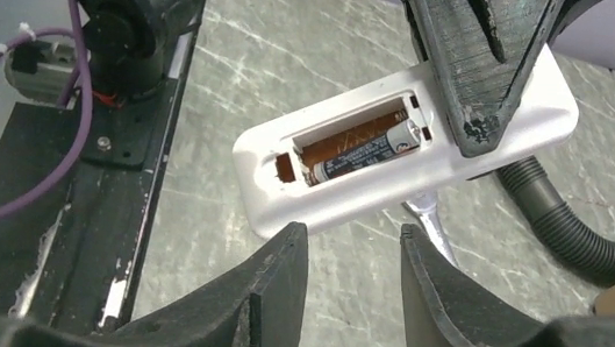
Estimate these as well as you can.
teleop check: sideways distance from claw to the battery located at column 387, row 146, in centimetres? 1.2 cm to the right
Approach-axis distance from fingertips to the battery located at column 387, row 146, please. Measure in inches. roughly 1.8 in
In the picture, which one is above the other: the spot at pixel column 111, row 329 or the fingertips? the fingertips
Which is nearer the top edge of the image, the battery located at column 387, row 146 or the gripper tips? the battery located at column 387, row 146
